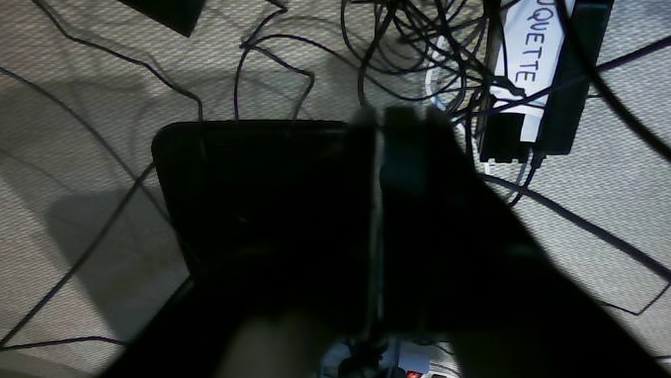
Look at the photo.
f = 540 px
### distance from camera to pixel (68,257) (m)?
approx. 0.96 m

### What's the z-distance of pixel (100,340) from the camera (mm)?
approx. 1095 mm

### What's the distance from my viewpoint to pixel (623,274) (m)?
approx. 0.84 m

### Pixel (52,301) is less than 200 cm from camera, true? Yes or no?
yes

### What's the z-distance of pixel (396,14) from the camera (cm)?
approx. 62 cm

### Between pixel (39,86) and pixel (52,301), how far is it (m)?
approx. 0.45 m

